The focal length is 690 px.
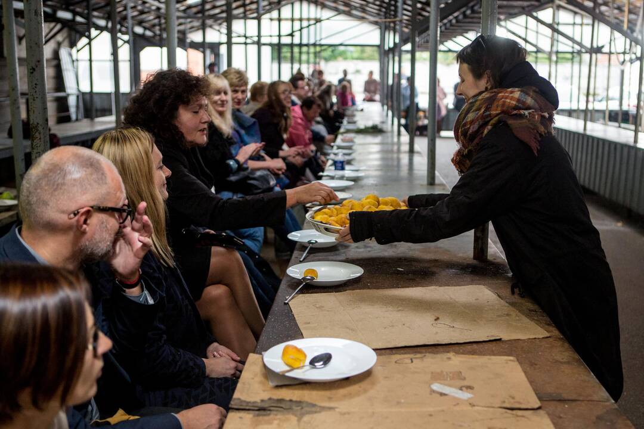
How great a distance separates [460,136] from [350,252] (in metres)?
0.67

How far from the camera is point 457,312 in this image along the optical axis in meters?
2.01

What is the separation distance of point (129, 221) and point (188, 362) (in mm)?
605

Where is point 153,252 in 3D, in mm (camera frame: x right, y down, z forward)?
(-595, 134, 2447)

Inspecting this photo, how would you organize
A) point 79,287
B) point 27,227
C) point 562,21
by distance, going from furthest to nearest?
point 562,21 → point 27,227 → point 79,287

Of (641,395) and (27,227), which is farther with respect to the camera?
(641,395)

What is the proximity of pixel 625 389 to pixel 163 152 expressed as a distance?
242cm

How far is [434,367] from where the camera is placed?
1.59 metres

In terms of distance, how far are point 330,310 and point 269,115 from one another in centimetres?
484

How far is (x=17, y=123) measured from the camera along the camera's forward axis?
3.99 metres

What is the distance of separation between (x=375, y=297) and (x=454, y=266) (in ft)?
1.76

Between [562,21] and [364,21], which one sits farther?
[562,21]

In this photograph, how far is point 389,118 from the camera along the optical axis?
1644cm

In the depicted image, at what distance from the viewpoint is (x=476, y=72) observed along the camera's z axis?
240 cm

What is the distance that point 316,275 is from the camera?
2283 mm

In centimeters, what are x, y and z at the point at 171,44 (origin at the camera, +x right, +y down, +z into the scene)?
(-85, -96, 390)

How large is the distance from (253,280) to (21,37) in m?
13.3

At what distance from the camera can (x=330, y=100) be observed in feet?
43.0

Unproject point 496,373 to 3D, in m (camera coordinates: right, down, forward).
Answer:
(0.39, 0.36, 1.56)

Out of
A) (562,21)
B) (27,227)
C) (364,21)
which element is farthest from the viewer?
(562,21)

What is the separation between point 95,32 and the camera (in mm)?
21062

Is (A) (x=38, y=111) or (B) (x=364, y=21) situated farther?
(B) (x=364, y=21)

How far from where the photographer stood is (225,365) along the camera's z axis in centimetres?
243
